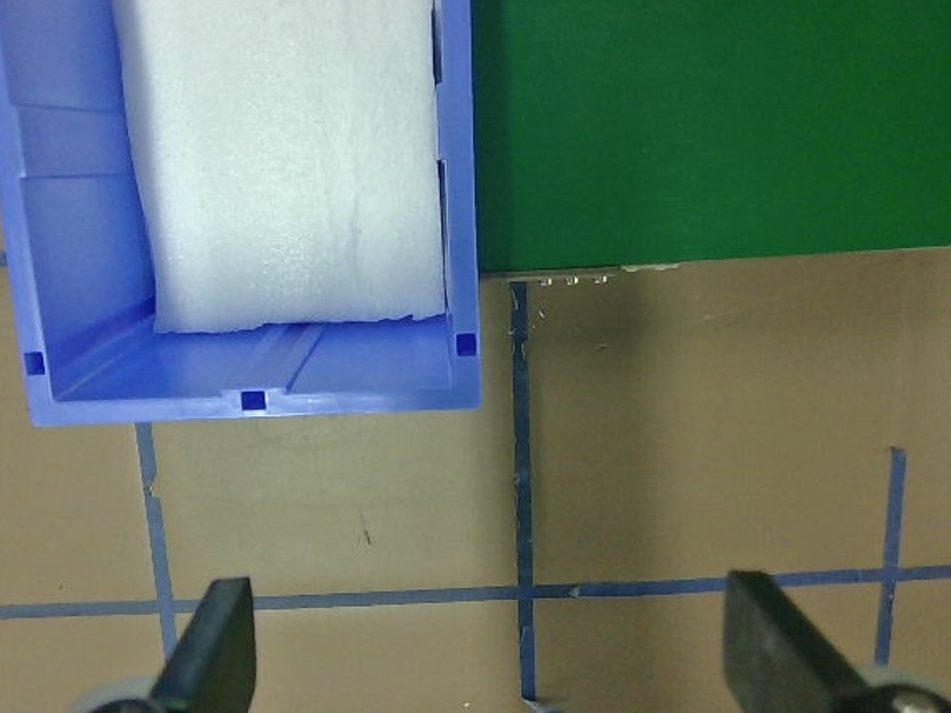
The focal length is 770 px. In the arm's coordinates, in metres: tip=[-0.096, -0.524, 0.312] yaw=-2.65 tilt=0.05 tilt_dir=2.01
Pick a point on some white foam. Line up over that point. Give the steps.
White foam: at (275, 37)
Going straight down, the gripper lands at: (454, 380)
Error right in the image ≈ -0.089 m
Error up in the image ≈ 0.164 m
Image right, in the arm's axes = (cos(yaw), sin(yaw)) = (cos(-2.65), sin(-2.65)) = (-0.882, -0.472)
Image up, in the arm's axes = (-sin(yaw), cos(yaw)) = (0.472, -0.882)
Move = error right × image right + error up × image up = -0.089 × (-0.882, -0.472) + 0.164 × (0.472, -0.882) = (0.156, -0.103) m
New position = tip + move = (-0.096, -0.524) + (0.156, -0.103) = (0.060, -0.627) m
Distance to move = √(0.156² + (-0.103)²) = 0.187 m
Lined up before moving (within 0.02 m)? 0.187 ≥ 0.02, so no
